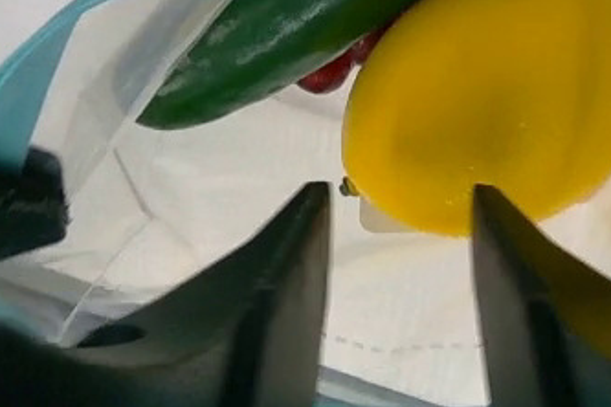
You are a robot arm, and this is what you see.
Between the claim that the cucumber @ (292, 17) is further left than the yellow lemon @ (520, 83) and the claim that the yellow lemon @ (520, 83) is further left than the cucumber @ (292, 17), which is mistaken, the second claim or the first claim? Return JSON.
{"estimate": "the second claim"}
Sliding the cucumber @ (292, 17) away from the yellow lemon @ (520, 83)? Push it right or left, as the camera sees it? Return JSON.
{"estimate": "left"}
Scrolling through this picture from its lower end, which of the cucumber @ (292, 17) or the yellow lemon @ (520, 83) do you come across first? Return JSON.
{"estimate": "the yellow lemon"}
